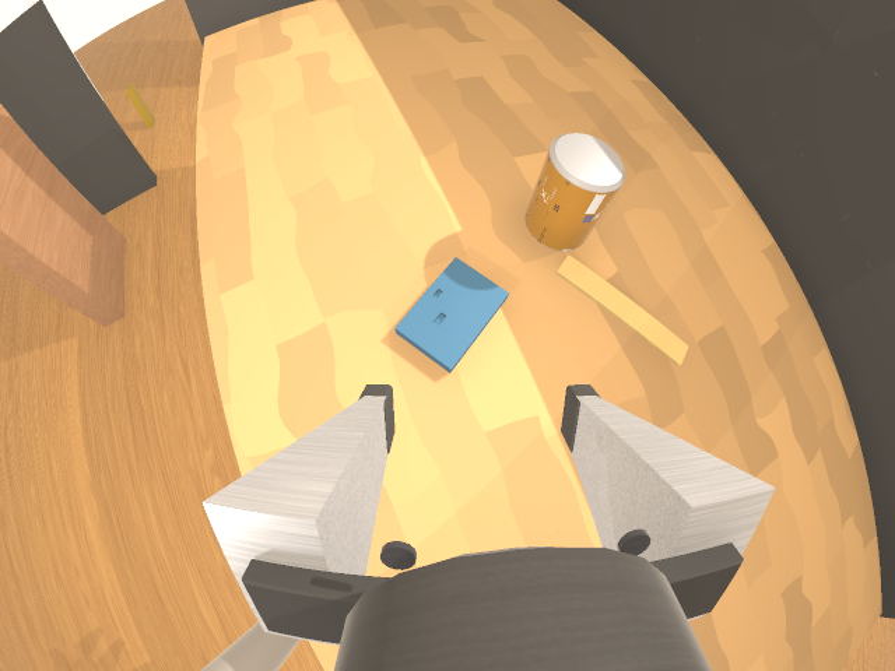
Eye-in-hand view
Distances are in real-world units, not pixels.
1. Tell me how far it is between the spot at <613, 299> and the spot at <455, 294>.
About 6.6in
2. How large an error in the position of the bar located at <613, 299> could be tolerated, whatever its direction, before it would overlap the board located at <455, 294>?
About 2.5in
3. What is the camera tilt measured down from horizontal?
About 71°
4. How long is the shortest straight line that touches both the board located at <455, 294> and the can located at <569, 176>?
About 3.0in
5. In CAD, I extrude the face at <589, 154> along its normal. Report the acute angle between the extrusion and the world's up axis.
About 0°
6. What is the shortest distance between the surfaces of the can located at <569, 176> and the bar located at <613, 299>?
About 0.2in
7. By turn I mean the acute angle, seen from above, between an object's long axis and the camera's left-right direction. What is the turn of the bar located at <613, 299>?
About 37°
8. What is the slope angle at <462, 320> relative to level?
About 0°
